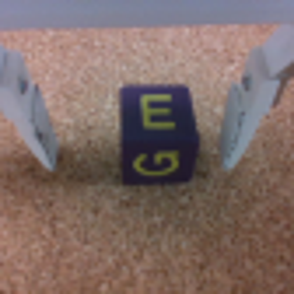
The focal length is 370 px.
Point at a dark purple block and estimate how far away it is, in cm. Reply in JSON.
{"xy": [159, 138], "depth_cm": 15.4}
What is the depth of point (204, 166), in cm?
18.3
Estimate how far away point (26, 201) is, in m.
0.167
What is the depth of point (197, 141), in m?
0.155
